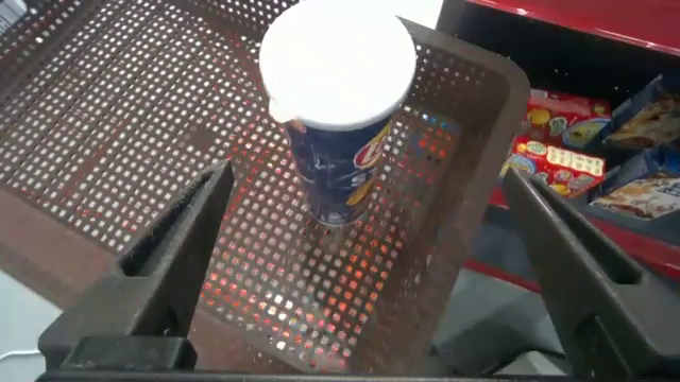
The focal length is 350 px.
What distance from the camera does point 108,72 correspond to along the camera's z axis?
381 mm

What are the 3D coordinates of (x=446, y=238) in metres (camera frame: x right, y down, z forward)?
(0.083, 0.031, 0.265)

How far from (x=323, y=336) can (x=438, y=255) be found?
5.09 inches

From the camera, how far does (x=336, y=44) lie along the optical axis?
6.34 inches

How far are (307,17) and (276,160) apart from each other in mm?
203

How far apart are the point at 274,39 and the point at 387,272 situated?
0.744ft

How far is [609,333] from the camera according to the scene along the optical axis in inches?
2.88

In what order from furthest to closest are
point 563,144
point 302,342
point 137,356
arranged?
point 563,144
point 302,342
point 137,356

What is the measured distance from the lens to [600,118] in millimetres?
555

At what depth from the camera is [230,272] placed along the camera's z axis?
1.073 ft

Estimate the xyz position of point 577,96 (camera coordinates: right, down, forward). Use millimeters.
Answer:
(396, -169, 570)

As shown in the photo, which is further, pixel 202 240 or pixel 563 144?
pixel 563 144

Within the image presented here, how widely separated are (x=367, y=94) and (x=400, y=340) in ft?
0.595

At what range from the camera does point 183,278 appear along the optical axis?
0.291 ft

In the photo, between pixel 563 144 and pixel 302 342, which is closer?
pixel 302 342

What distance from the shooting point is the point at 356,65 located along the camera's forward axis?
157mm

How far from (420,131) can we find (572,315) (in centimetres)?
29.6

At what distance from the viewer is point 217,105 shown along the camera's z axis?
375mm

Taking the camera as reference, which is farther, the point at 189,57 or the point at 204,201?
the point at 189,57

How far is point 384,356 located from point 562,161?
1.563ft

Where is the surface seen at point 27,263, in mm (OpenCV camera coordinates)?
(-234, 49, 262)

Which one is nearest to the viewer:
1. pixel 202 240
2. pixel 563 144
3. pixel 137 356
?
pixel 137 356

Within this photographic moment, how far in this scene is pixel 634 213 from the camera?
63.6cm
